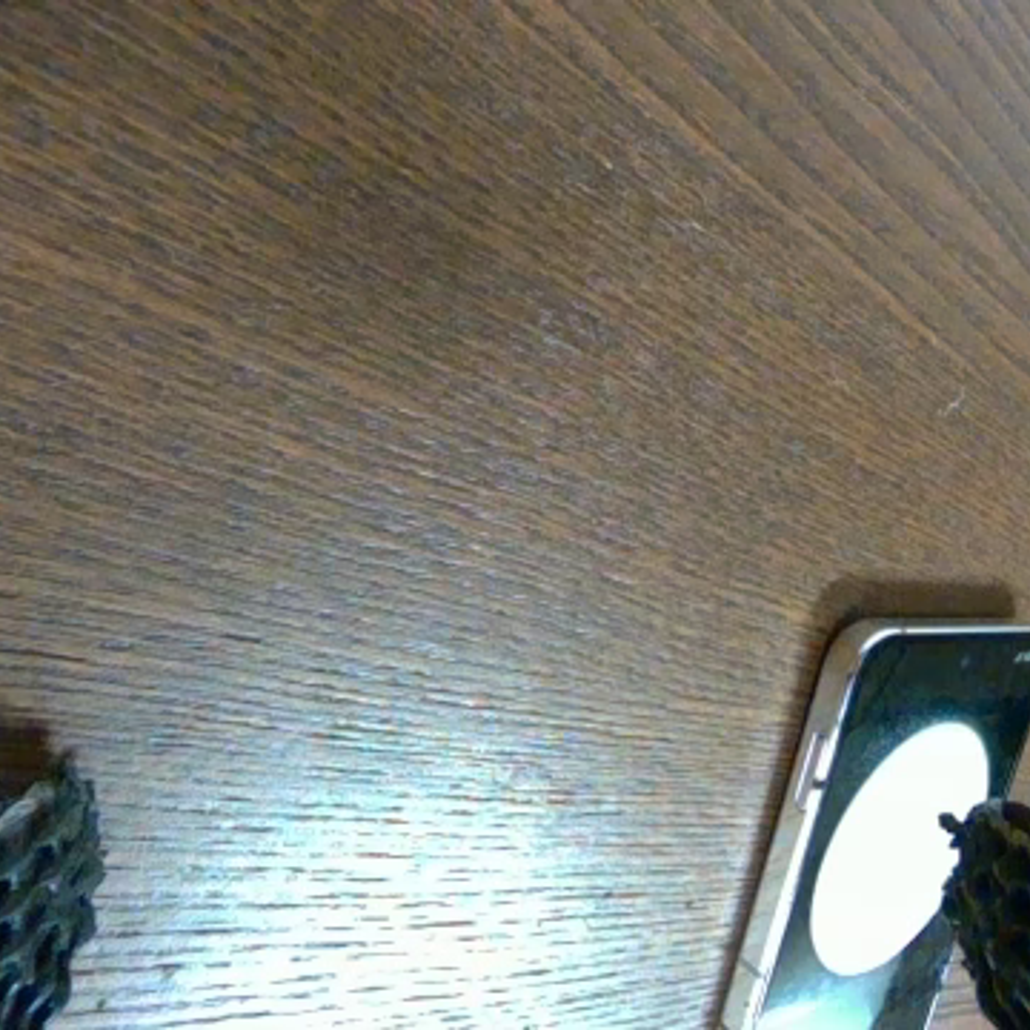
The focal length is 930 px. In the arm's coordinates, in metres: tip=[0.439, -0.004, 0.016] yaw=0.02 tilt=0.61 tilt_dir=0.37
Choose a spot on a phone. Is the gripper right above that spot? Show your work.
Phone: at (916, 816)
Going straight down, the gripper lands at: (402, 726)
Offset right in the image ≈ 0.109 m
Offset up in the image ≈ -0.048 m
Image right, in the arm's axes = (cos(yaw), sin(yaw)) = (cos(0.02), sin(0.02)) = (1.000, 0.020)
Image up, in the arm's axes = (-sin(yaw), cos(yaw)) = (-0.020, 1.000)
Move = offset right × image right + offset up × image up = 0.109 × (1.000, 0.020) + (-0.048) × (-0.020, 1.000) = (0.110, -0.046) m
Goal = tip + move = (0.439, -0.004) + (0.110, -0.046) = (0.549, -0.050) m
Distance to move = √(0.110² + (-0.046)²) = 0.119 m
Lined up (within 0.02 m)? 0.119 ≥ 0.02, so no
